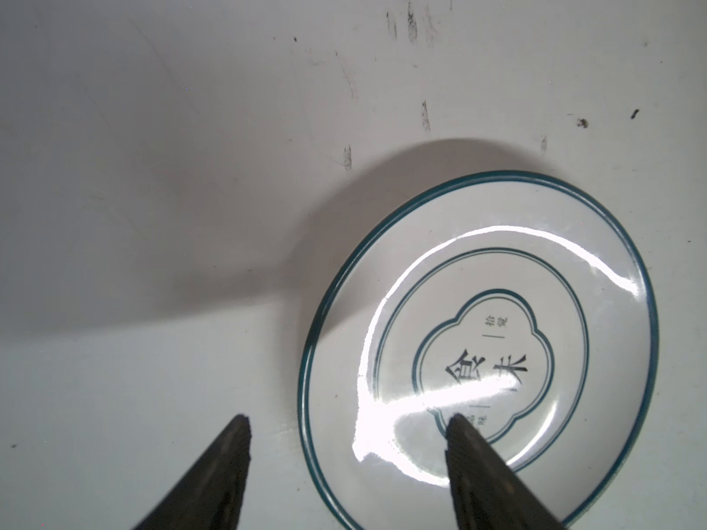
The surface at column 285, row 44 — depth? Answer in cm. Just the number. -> 12
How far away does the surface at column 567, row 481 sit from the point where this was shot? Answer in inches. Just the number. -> 7
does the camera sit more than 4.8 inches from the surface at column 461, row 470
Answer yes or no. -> No.
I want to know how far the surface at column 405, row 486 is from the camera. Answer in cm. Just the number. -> 16
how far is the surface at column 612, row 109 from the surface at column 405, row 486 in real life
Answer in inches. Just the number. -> 8
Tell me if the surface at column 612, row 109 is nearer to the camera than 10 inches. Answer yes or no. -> Yes.
